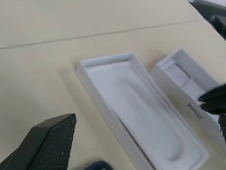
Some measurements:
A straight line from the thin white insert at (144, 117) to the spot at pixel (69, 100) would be 95 millimeters long.
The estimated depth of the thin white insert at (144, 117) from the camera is 264 millimeters.
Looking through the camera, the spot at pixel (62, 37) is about 290 millimeters away.
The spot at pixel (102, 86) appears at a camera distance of 267 millimeters.
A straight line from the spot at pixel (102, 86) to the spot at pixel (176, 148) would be 121 millimeters long.
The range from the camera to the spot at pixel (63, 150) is 84 millimeters.
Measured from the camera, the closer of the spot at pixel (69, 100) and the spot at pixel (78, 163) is the spot at pixel (78, 163).
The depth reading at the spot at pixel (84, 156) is 201 millimeters.
